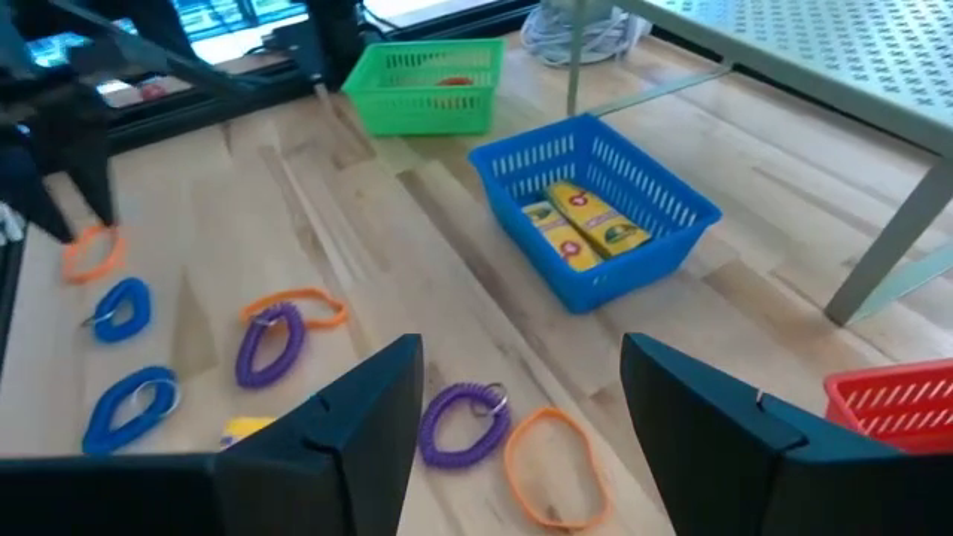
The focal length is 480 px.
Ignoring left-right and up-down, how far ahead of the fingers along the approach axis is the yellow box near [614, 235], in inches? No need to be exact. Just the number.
9
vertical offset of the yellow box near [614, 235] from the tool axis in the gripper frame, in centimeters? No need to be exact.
down 5
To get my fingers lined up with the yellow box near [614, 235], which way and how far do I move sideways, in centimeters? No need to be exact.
right 8
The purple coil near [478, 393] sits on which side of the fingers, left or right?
left
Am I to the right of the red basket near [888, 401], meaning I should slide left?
no
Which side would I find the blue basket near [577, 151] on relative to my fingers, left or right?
right
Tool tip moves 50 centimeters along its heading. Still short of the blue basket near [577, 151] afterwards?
no
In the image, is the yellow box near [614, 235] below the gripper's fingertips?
no
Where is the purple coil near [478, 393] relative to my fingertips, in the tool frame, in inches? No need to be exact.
left 1, down 4, forward 6
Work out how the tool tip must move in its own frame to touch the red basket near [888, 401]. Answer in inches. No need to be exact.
right 7, down 3, forward 4
